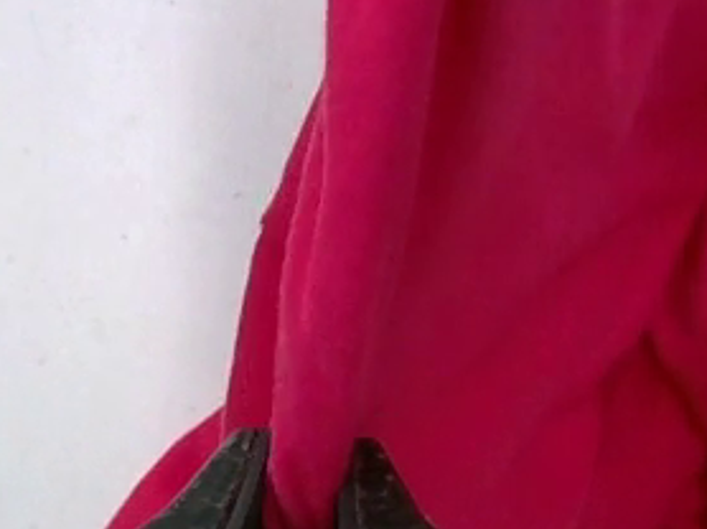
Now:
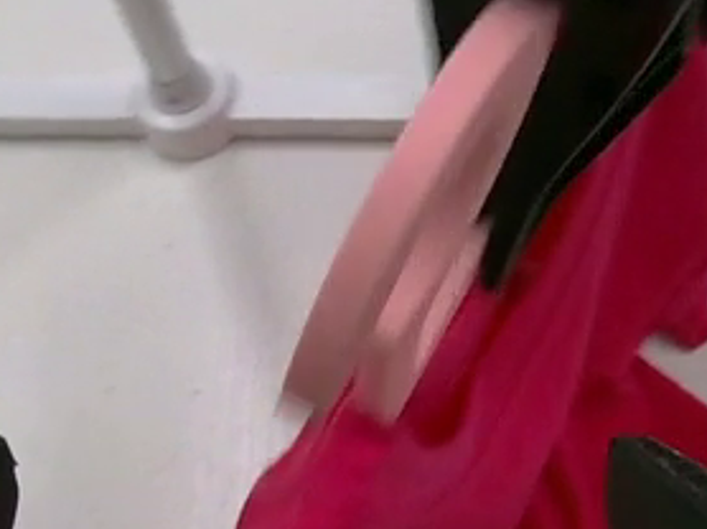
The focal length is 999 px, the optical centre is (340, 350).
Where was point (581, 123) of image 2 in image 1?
moved
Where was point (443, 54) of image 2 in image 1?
moved
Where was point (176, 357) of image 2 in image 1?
out of view
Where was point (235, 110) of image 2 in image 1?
out of view
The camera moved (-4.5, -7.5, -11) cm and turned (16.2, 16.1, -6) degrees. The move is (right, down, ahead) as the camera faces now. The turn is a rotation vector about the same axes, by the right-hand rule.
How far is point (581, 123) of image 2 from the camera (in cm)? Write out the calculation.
Same point in image 1: it moved, so can't triangulate
Estimated depth ~ 20.8 cm
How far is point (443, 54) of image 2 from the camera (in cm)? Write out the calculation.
Same point in image 1: it moved, so can't triangulate
Estimated depth ~ 21.0 cm
